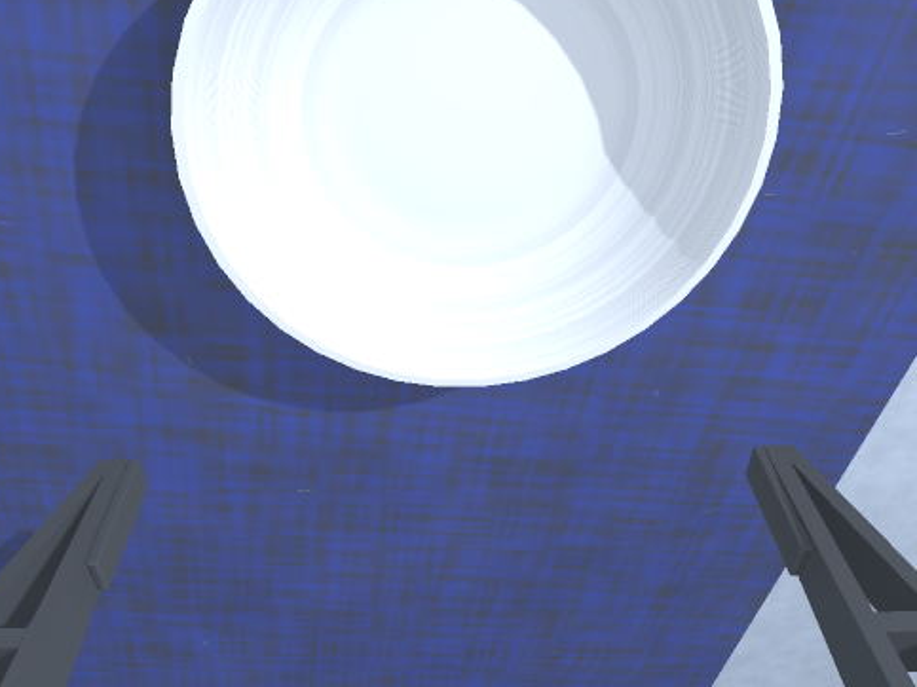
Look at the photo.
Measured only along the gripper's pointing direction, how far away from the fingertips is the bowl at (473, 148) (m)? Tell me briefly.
Approx. 0.140 m.

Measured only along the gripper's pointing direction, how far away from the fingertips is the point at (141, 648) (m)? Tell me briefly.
Approx. 0.136 m.

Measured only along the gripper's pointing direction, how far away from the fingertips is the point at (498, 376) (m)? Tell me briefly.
Approx. 0.114 m.

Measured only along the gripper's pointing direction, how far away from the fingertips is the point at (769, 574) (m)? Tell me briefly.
Approx. 0.151 m.

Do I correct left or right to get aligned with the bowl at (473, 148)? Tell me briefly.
Hmm, right.

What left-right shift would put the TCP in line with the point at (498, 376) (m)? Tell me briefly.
Best guess: 0.020 m to the right.

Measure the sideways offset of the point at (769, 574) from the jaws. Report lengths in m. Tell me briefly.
0.157 m to the right, more or less.

